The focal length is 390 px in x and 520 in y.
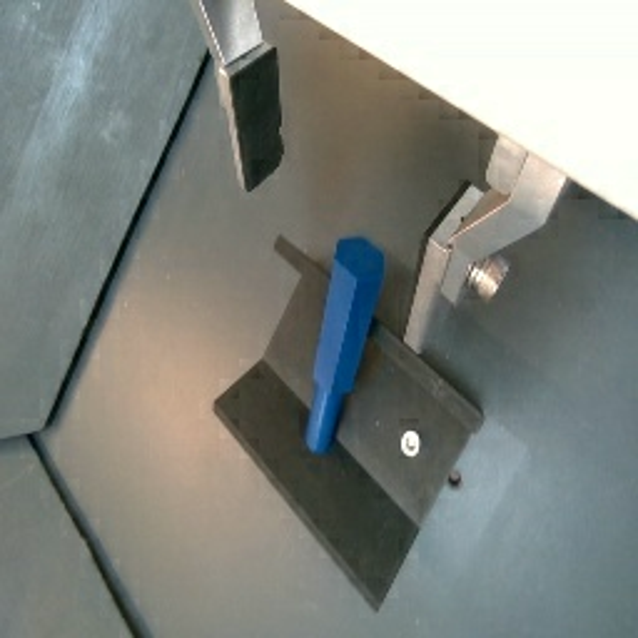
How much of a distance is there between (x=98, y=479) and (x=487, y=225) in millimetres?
325

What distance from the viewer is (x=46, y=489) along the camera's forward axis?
12.45 inches

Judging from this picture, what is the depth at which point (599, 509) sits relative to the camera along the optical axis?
18.3 cm

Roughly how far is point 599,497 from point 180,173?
1.008 ft

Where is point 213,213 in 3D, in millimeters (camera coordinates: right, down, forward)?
(-73, -59, 288)

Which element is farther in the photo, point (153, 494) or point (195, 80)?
point (195, 80)

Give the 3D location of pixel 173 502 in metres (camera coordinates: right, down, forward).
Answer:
(-0.100, 0.099, 0.278)

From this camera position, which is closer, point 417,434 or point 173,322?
point 417,434

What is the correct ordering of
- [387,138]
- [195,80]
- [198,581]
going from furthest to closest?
[195,80], [198,581], [387,138]

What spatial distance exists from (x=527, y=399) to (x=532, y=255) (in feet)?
0.187

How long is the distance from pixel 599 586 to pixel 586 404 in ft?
0.206

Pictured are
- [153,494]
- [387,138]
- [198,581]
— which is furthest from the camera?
[153,494]

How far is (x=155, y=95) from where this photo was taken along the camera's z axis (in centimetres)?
29.4

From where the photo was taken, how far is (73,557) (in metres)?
0.293

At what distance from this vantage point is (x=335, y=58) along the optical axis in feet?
0.854

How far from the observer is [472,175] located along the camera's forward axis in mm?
219

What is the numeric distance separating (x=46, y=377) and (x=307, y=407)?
0.762ft

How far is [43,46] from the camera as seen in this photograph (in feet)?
0.888

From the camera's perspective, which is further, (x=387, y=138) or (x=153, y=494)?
(x=153, y=494)

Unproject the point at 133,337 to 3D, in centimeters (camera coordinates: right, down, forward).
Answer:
(-14.2, 1.1, 30.8)

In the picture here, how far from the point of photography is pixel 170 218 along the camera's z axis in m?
0.303

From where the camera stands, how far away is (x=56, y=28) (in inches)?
10.64

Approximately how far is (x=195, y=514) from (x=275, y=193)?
0.177 meters
